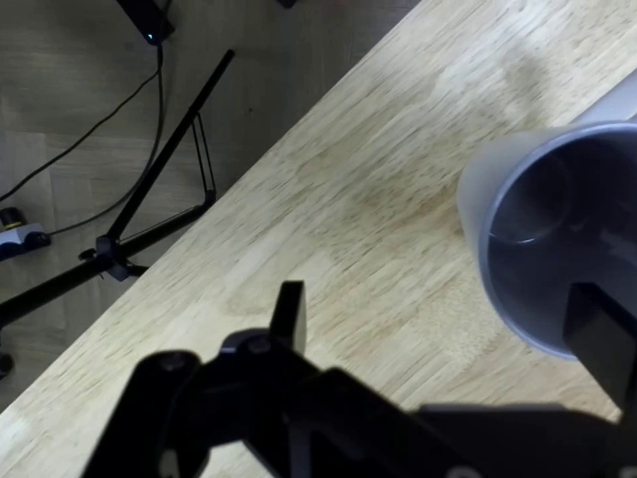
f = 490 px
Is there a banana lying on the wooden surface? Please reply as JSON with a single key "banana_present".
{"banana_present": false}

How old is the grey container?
I can't tell its age from the photo.

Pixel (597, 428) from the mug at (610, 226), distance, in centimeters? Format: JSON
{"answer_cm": 17.6}

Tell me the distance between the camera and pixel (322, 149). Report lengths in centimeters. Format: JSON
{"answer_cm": 29.4}

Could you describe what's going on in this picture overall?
A black gripper reaches in over a light wooden surface, with a grey cup-like container lying at the right between its fingers. Beyond the edge of the surface, the floor is visible with a black stand's legs and some dark cables.

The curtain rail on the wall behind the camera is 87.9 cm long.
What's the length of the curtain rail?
87.9 cm

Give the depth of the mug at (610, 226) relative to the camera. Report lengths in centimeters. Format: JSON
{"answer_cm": 23.1}

